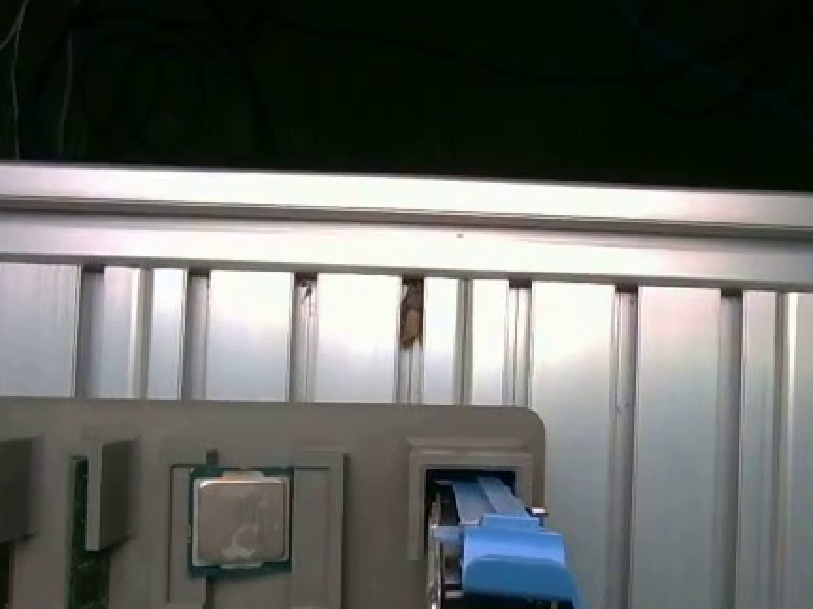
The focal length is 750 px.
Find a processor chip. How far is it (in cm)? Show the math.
Pixel: (240, 504)
Edge pixels: (240, 470), (240, 570)
Apparent size = 570 - 470 = 100 px
Actual size ≈ 3.4 cm
Depth = focal length × actual size / apparent size = 750 × 3.4 / 100 = 25.5 cm
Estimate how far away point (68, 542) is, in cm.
23.8
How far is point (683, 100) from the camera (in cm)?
112.5
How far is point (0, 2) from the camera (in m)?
1.127
